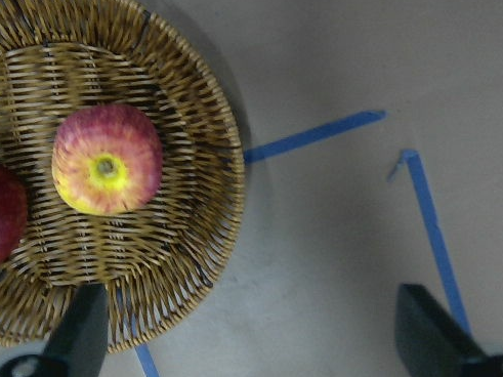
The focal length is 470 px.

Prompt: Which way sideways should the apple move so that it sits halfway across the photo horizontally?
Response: right

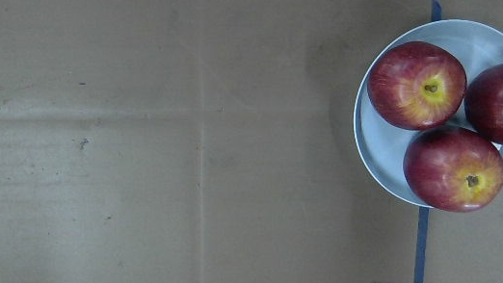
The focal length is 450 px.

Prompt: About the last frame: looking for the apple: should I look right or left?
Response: right

